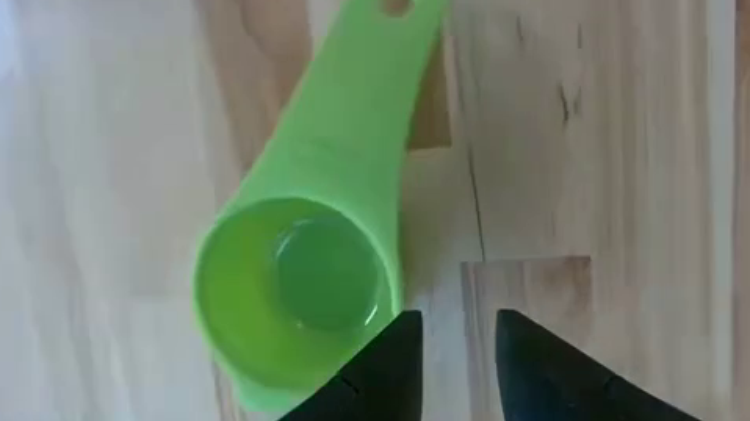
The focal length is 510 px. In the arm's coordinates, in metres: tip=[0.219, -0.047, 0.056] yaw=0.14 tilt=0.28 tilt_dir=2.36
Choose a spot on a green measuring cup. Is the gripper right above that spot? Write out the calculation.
Green measuring cup: pixel (298, 265)
Spot straight below the gripper: (481, 277)
Offset right in the image ≈ -0.064 m
Offset up in the image ≈ 0.003 m
Image right, in the arm's axes = (cos(yaw), sin(yaw)) = (cos(0.14), sin(0.14)) = (0.990, 0.140)
Image up, in the arm's axes = (-sin(yaw), cos(yaw)) = (-0.140, 0.990)
Move = offset right · image right + offset up · image up = -0.064 · (0.990, 0.140) + 0.003 · (-0.140, 0.990) = (-0.064, -0.006) m
Goal = tip + move = (0.219, -0.047) + (-0.064, -0.006) = (0.155, -0.053) m
Distance to move = √((-0.064)² + (-0.006)²) = 0.064 m
Lined up (within 0.02 m)? 0.064 ≥ 0.02, so no
